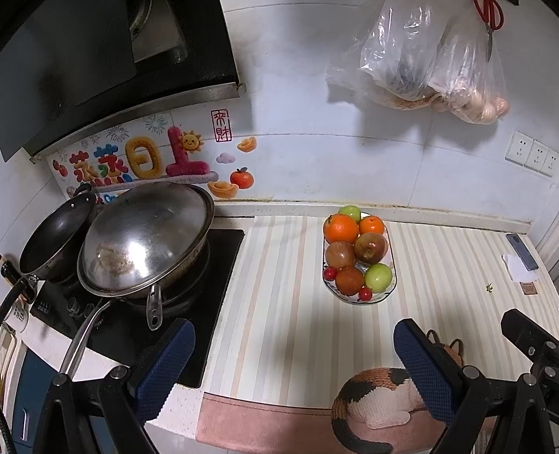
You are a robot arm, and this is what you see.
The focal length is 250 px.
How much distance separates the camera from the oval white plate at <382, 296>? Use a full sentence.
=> Judging by eye, the oval white plate at <382, 296> is 43.0 cm from the camera.
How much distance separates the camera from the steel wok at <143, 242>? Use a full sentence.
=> Judging by eye, the steel wok at <143, 242> is 36.9 cm from the camera.
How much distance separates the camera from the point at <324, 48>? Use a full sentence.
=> Judging by eye, the point at <324, 48> is 37.4 cm from the camera.
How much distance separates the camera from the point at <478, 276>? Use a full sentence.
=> Judging by eye, the point at <478, 276> is 45.5 cm from the camera.
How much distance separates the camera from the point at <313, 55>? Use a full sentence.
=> Judging by eye, the point at <313, 55> is 38.7 cm from the camera.
